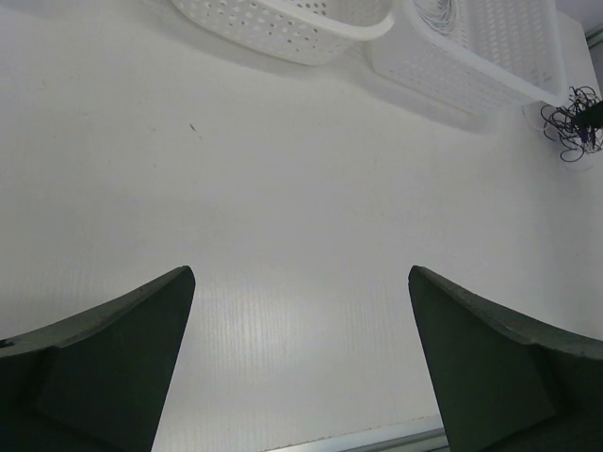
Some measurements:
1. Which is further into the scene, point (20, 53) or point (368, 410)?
Point (368, 410).
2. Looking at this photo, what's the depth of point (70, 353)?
Roughly 73 millimeters.
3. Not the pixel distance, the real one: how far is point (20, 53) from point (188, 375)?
Roughly 282 millimeters.
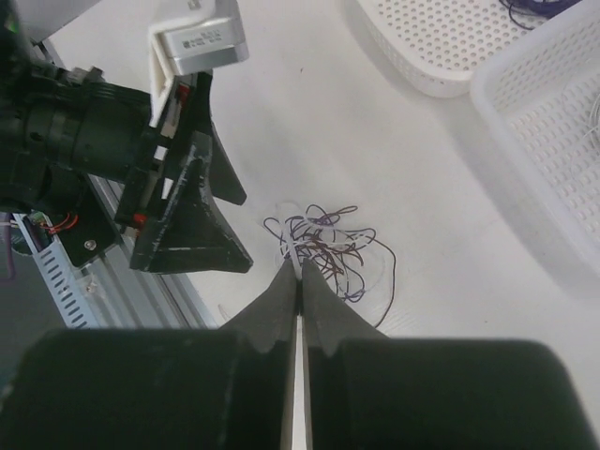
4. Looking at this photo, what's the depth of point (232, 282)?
Roughly 443 millimeters.
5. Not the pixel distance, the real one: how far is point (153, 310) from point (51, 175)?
Roughly 199 millimeters.
